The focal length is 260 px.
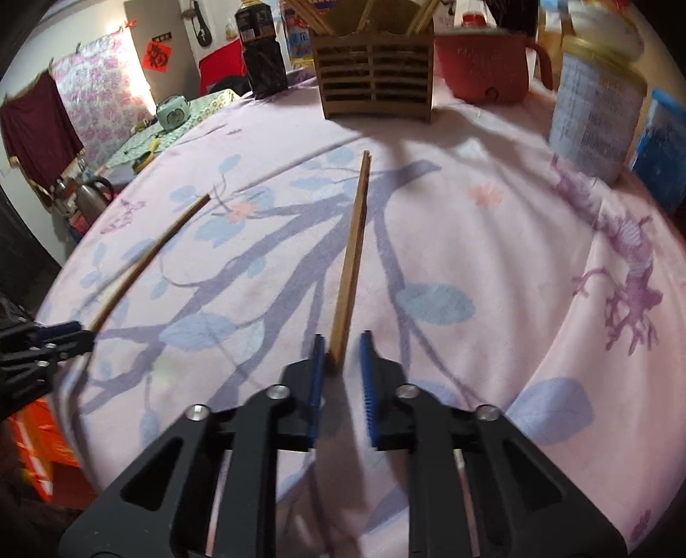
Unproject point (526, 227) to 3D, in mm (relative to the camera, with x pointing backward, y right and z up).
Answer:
(-164, 139, 36)

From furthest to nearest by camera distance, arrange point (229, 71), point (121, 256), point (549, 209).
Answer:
point (229, 71) > point (121, 256) > point (549, 209)

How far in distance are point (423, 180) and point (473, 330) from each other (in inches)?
5.30

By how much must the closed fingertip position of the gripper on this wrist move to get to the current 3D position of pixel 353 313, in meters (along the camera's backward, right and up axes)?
(-0.012, 0.004, 0.016)

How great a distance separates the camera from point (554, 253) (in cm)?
14.7

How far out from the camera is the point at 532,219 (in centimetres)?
16.7

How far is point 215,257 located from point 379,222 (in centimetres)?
12.2

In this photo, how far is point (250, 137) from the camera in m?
0.307

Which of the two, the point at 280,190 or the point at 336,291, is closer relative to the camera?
the point at 336,291

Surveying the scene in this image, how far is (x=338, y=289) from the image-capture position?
5.94 inches

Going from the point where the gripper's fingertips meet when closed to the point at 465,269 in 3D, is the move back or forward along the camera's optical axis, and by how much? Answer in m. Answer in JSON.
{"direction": "forward", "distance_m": 0.021}

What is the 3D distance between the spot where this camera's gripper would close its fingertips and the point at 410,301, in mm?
44

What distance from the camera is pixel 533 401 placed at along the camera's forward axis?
97mm

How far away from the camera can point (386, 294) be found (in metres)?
0.146

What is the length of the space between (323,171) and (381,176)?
0.053 m

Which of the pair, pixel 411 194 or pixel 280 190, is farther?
pixel 280 190

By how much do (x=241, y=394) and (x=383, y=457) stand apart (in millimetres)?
76

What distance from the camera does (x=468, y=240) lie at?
0.533ft

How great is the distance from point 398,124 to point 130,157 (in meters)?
1.875

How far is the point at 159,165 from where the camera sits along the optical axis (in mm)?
305

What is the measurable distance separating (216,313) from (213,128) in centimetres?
37.4

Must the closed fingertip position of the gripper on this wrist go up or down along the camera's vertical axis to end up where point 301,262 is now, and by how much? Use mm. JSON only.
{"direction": "up", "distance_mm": 44}

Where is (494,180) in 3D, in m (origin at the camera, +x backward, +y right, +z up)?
(-0.197, 0.135, 0.085)

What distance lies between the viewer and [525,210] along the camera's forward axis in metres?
0.174

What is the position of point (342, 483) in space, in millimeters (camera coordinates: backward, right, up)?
(-88, 0, -91)

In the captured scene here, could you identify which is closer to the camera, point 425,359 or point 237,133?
point 425,359

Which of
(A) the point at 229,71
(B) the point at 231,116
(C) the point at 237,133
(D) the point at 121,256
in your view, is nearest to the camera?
(D) the point at 121,256
